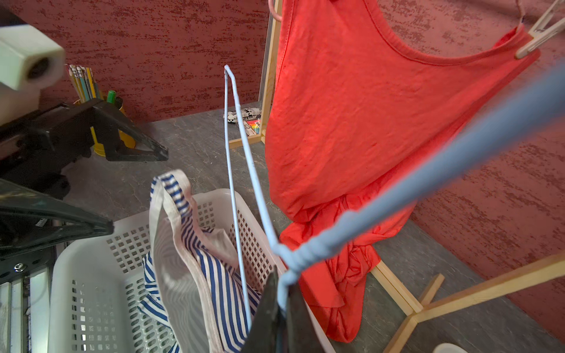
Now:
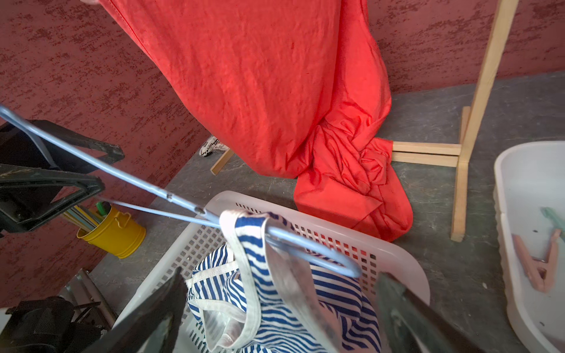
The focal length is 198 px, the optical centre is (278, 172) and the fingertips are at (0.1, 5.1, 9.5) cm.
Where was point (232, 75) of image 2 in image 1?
[320, 134]
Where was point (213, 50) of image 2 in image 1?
[323, 110]
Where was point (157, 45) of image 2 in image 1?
[291, 79]
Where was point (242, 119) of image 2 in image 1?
[297, 165]
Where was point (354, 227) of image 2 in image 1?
[311, 306]
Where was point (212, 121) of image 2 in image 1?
[276, 150]
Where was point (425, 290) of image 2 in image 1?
out of view
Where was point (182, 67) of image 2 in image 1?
[293, 105]
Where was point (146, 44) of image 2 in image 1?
[284, 72]
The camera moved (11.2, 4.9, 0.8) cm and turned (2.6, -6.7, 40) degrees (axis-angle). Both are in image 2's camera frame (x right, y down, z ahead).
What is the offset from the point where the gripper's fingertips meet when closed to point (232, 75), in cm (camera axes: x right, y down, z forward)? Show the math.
Match in image 1: (320, 134)
Lens distortion: small
Corrected for the turn = (320, 134) rotated by (-2.6, 6.7, -40) degrees = (310, 116)
Disparity in x = 310 − 232 = 78 px
Pixels from centre = 310 − 278 = 32 px
Depth = (focal length × move right − pixels from centre × move ahead) / disparity = (198 × 11.2 − 32 × 0.8) / 78 = (2217.6 − 25.6) / 78 = 2192 / 78 = 28.1 cm
Right of the camera ≈ -6.5 cm
Down from the camera ≈ -12.9 cm
From the fingertips = (right, down, depth) − fingertips = (-6.5, -12.9, 28.1) − (0.1, 5.1, 9.5) = (-6.6, -18.0, 18.6) cm
Would closing now pinch that exact spot? no
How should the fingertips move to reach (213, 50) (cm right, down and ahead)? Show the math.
Match in image 1: (323, 110)
Lens distortion: small
Corrected for the turn = (323, 110) rotated by (-2.6, 6.7, -40) degrees = (297, 96)
Disparity in x = 297 − 213 = 84 px
Pixels from centre = 297 − 278 = 19 px
Depth = (focal length × move right − pixels from centre × move ahead) / disparity = (198 × 11.2 − 19 × 0.8) / 84 = (2217.6 − 15.2) / 84 = 2202.4 / 84 = 26.2 cm
Right of the camera ≈ -8.7 cm
Down from the camera ≈ -15.1 cm
From the fingertips = (right, down, depth) − fingertips = (-8.7, -15.1, 26.2) − (0.1, 5.1, 9.5) = (-8.8, -20.2, 16.7) cm
Would closing now pinch that exact spot? no
